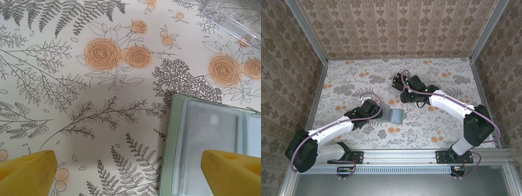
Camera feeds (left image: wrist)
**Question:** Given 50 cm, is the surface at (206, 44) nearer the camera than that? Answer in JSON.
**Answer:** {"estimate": true}

